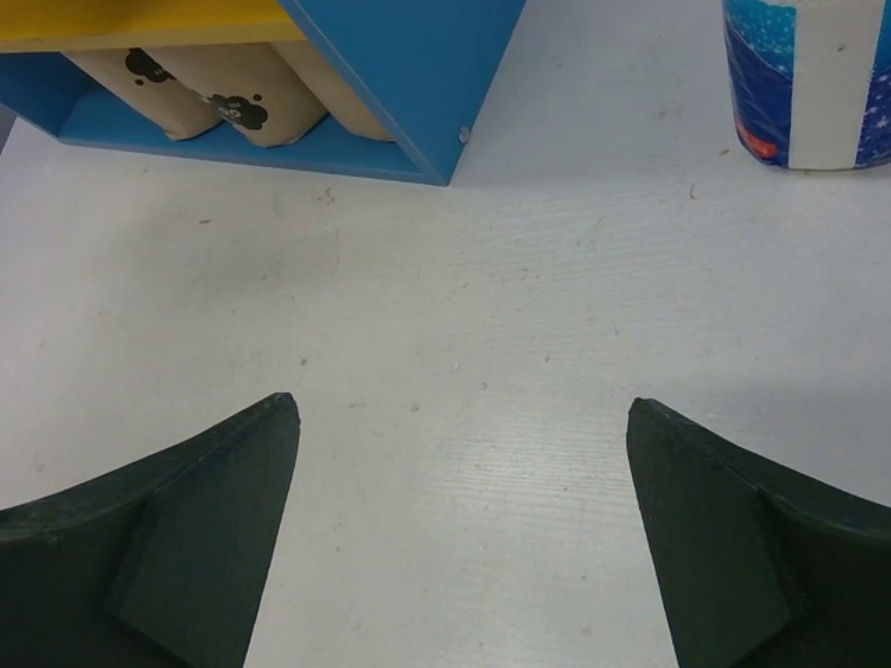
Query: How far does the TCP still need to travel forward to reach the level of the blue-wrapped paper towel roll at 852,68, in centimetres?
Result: about 14.6 centimetres
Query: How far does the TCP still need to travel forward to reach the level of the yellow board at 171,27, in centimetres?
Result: about 26.1 centimetres
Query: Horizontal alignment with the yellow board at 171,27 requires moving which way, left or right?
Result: left
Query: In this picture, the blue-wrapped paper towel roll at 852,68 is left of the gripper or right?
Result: right
